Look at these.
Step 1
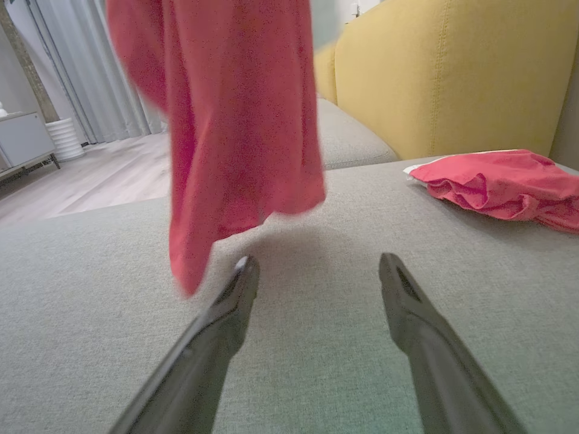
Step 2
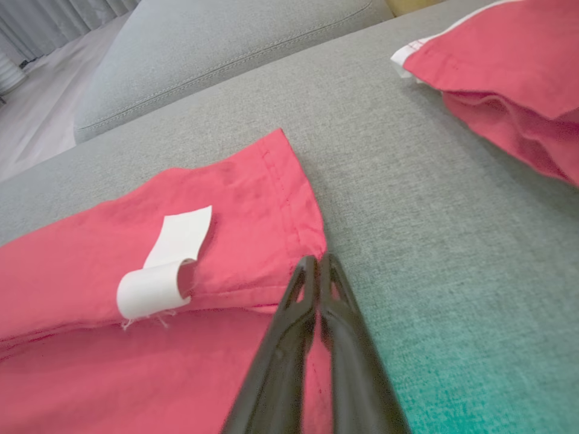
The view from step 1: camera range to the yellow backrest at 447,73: 54.5 cm
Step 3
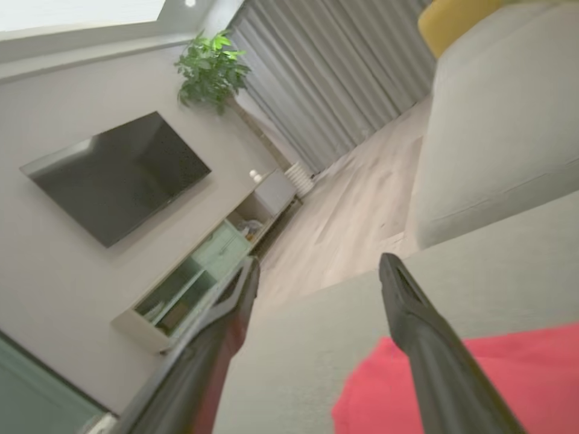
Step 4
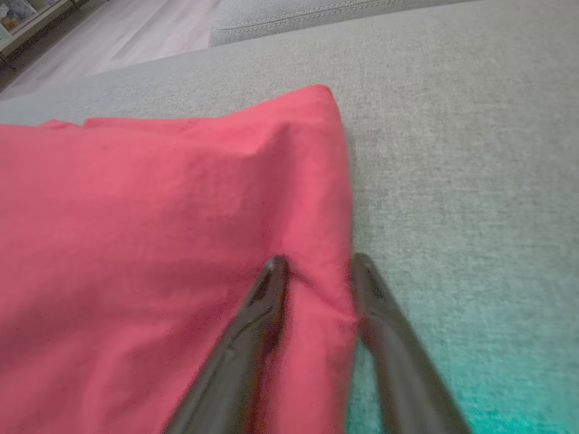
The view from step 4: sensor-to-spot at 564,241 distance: 8.0 cm
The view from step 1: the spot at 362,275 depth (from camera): 23.6 cm
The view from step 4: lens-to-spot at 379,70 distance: 16.2 cm
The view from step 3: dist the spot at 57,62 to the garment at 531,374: 326.4 cm
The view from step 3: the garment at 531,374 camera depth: 13.6 cm
